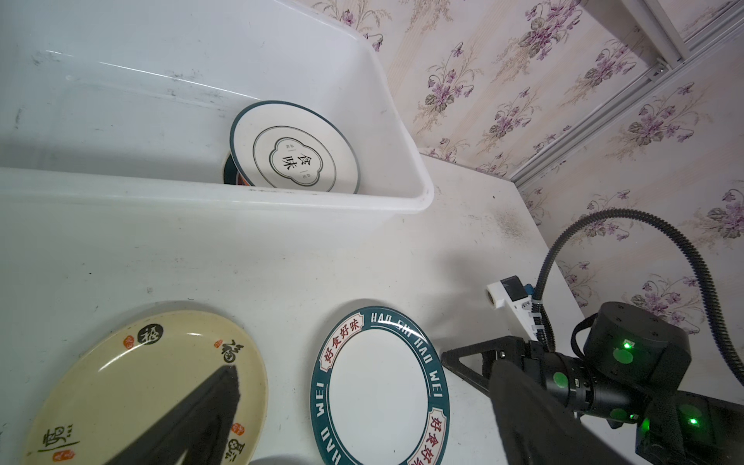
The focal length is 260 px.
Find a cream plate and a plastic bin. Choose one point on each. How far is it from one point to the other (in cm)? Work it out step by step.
Cream plate: pixel (290, 150), depth ≈ 36.8 cm
Plastic bin: pixel (128, 81), depth ≈ 33.9 cm
Difference across the image ≈ 21.7 cm
Depth difference = 36.8 − 33.9 = 2.9 cm
Straight-line distance = √(difference across the image² + depth difference²) = √(21.7² + 2.9²) = 21.9 cm
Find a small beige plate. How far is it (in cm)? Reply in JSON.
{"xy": [140, 372], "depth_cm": 21.7}
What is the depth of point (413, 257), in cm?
44.2
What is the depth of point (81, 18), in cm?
29.3
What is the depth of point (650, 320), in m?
0.26
